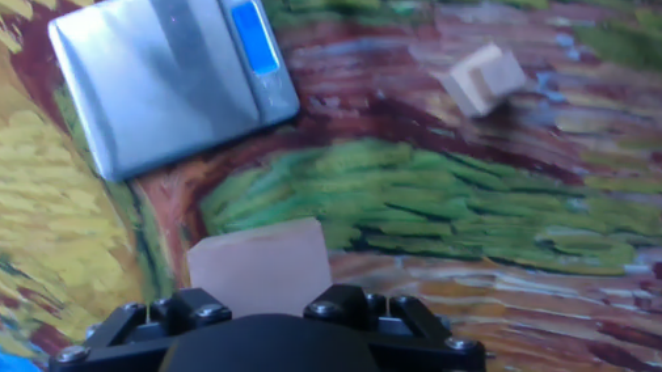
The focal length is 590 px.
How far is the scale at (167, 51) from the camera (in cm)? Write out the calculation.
Physical size: about 12.6 cm
Edge pixels: (77, 104), (272, 31)
Size in pixels = sqrt((272 - 77)^2 + (104 - 31)^2) = 208 px
Distance = focal length * physical size / size in pixels = 590 * 12.6 / 208 = 35.7 cm
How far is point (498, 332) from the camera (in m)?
0.350
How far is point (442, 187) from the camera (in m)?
0.356
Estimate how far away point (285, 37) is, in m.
0.366
